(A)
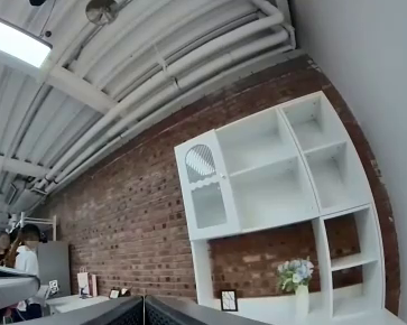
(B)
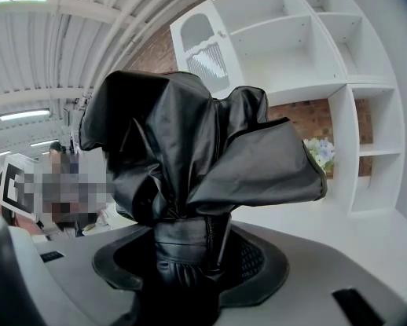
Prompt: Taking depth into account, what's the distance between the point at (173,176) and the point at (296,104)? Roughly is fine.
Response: 0.8m

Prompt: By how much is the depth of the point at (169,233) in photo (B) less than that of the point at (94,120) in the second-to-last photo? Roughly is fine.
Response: 1.8m

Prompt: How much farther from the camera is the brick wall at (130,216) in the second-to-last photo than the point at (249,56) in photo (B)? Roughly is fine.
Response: 1.1m

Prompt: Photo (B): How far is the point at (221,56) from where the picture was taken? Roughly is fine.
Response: 0.4m

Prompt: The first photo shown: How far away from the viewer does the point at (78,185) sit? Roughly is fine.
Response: 2.0m

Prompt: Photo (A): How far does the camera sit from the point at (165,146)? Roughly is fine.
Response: 1.6m

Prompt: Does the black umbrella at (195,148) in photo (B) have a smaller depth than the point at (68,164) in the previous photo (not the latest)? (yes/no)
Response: yes

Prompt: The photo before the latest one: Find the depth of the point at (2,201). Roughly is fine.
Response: 2.1m

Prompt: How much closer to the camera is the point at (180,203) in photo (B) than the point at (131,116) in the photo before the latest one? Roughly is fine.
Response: 1.5m

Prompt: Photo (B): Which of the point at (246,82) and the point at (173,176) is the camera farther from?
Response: the point at (246,82)

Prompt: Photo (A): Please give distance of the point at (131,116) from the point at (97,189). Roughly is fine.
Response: 1.0m

